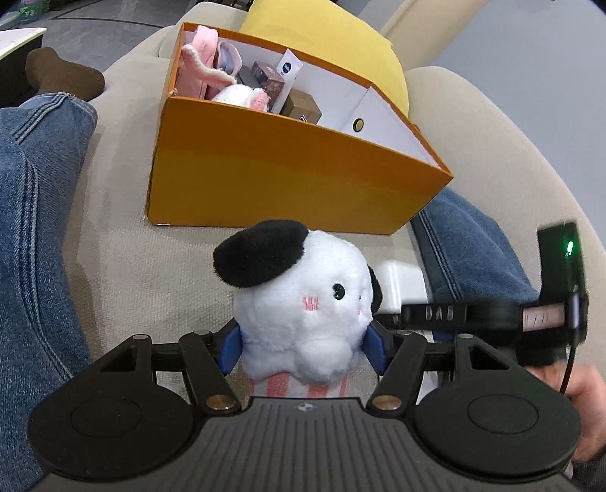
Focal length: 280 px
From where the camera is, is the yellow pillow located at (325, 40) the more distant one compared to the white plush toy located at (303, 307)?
yes
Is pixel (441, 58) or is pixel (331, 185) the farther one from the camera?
pixel (441, 58)
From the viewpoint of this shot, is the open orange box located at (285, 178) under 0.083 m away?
no
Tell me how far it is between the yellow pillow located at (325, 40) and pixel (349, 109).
0.190 m
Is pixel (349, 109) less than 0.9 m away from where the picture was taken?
yes
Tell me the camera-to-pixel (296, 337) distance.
0.110 m
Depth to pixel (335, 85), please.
0.357 m
